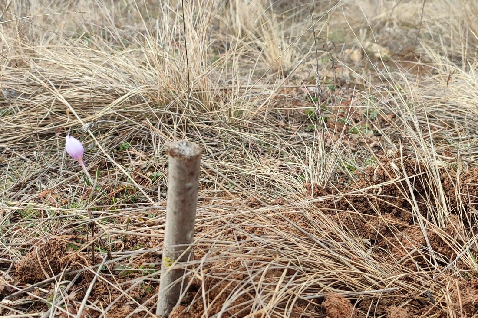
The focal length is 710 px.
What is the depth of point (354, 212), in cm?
85.8
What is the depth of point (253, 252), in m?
0.768
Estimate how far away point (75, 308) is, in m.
0.732
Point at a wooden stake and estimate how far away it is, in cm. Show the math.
Position in the image: (179, 222)
Opposite edges: (169, 314), (188, 142)
Size in pixels = √((188 - 169)² + (314 - 142)²) = 173 px
Real size ≈ 16.0 cm
Depth = focal length · real size / size in pixels = 710 · 16.0 / 173 = 65.7 cm
